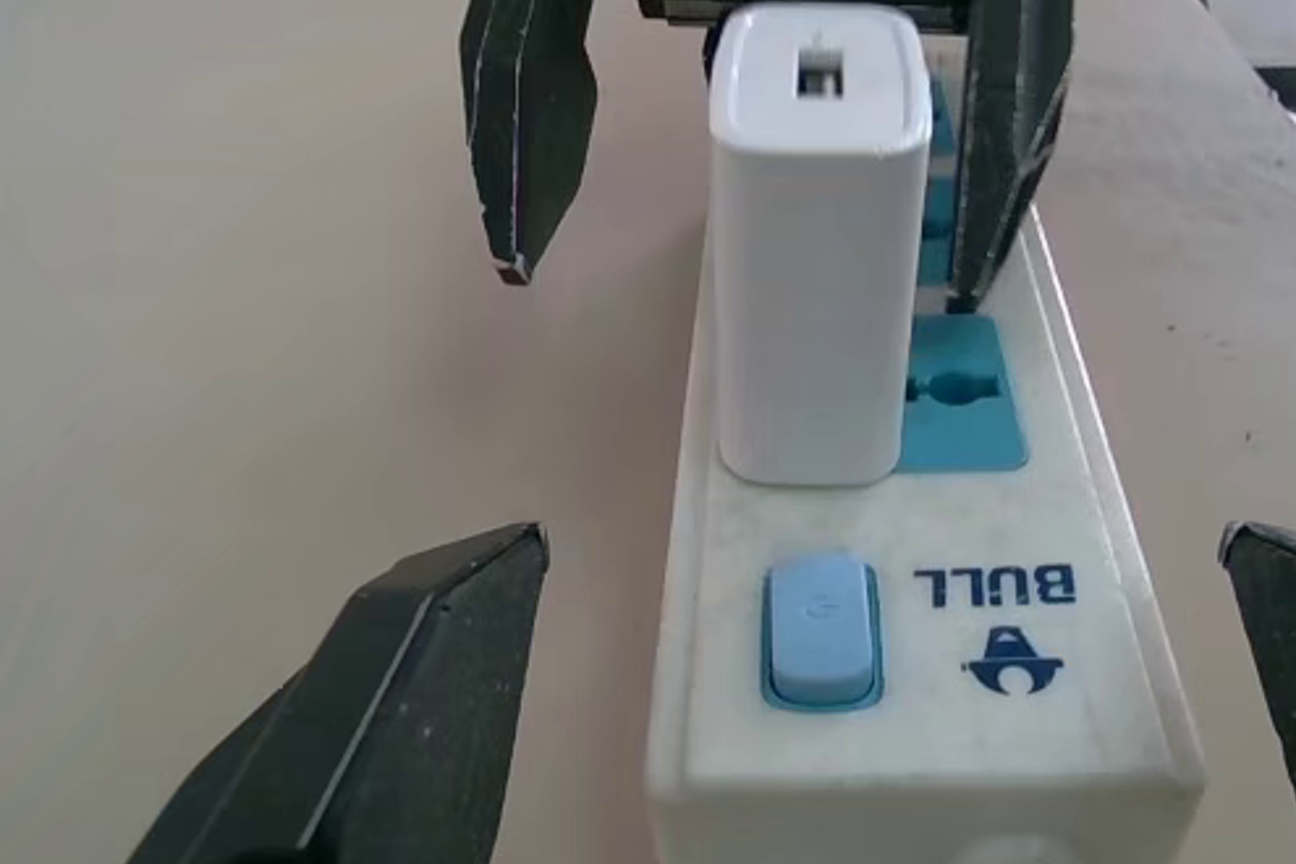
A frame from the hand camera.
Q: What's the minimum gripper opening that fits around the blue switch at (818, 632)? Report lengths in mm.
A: 13 mm
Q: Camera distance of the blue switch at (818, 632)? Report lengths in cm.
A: 11.0 cm
